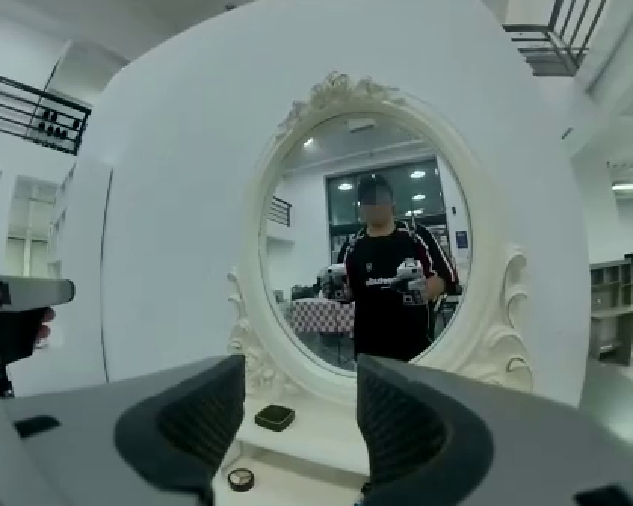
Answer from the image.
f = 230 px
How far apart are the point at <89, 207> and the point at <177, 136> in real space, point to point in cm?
90.5 cm.
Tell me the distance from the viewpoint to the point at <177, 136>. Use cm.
75.7 cm.
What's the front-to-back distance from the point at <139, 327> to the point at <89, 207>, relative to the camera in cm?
20.9 cm.
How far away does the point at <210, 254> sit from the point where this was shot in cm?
62.0 cm.
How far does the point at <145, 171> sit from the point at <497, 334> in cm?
133.7 cm.
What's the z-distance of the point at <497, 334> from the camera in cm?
31.4 cm.
